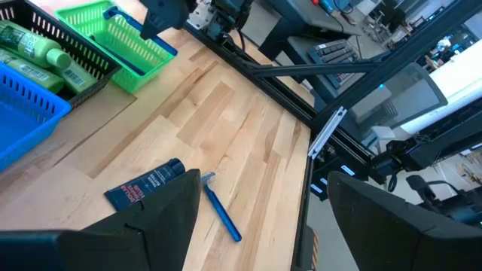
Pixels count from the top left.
Would a move to the left bring the gripper in line with the black basket near <19, 11>?
a) No
b) Yes
=> b) Yes
How far above or below the gripper's pointing line is the black basket near <19, 11> in the wrist camera image?
a) down: 10.4 centimeters
b) up: 10.4 centimeters
=> b) up: 10.4 centimeters
Could you tell me how far to the left or right the dark blue DSC packet near <129, 192> is from the fingers?
a) right: 15.7 centimeters
b) left: 15.7 centimeters
=> b) left: 15.7 centimeters
What's the image-vertical offset of the bright green bottle near <32, 46> from the gripper's line in the wrist camera?
a) down: 5.9 centimeters
b) up: 5.9 centimeters
=> b) up: 5.9 centimeters
Which way should the end effector shift to line up with the bright green bottle near <32, 46>, left or right?
a) left
b) right
=> a) left
Find the gripper-frame vertical offset from the pointing axis to the dark blue DSC packet near <129, 192>.
a) up: 11.8 centimeters
b) down: 11.8 centimeters
=> b) down: 11.8 centimeters
